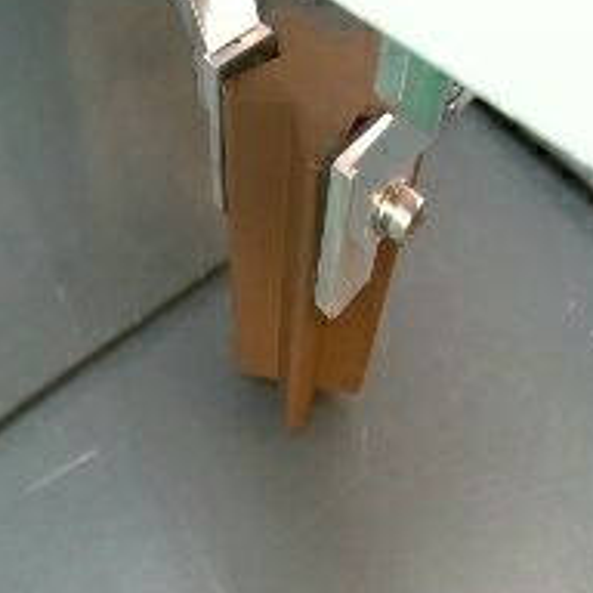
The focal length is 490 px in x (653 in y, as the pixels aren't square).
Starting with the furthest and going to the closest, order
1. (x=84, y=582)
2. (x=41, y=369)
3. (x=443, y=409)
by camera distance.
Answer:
(x=443, y=409), (x=41, y=369), (x=84, y=582)

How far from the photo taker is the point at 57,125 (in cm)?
19.0

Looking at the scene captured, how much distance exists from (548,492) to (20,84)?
243mm

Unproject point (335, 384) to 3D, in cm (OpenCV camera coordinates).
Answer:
(1.5, 2.7, 19.9)

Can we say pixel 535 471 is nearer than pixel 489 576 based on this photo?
No

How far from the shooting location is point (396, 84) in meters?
0.108

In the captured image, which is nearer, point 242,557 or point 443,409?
point 242,557

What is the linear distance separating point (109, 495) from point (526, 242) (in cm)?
22.6

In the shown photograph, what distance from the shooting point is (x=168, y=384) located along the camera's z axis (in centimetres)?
20.9

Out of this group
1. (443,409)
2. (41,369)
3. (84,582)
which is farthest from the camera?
(443,409)

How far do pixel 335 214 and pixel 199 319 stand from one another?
120 millimetres

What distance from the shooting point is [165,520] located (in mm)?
181

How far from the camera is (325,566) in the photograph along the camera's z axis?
179 millimetres

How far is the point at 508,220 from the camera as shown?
0.897ft

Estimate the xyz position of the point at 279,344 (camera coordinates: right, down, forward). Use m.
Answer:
(-0.007, 0.014, 0.182)

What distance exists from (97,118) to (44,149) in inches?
0.92

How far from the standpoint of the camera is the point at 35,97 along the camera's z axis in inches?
7.31

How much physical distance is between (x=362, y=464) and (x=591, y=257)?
157 millimetres

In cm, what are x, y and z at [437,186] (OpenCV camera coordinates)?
(7.8, -4.6, 28.1)

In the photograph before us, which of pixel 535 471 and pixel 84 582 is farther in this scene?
pixel 535 471

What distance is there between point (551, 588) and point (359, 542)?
7.1 cm

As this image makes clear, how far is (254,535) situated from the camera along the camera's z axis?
7.16 inches

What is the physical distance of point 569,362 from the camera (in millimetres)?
232
